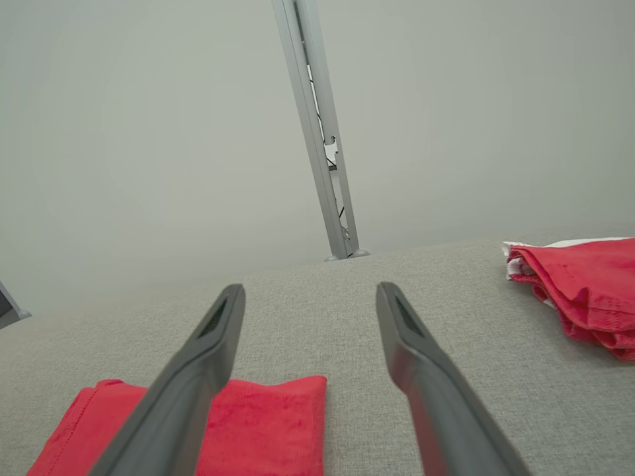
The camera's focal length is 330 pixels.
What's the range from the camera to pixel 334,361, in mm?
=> Around 268 mm.
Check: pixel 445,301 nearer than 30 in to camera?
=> Yes.
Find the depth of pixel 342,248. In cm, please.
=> Around 78.8 cm.
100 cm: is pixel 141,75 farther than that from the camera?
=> No.
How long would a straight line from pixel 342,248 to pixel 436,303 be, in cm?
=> Around 47.7 cm.
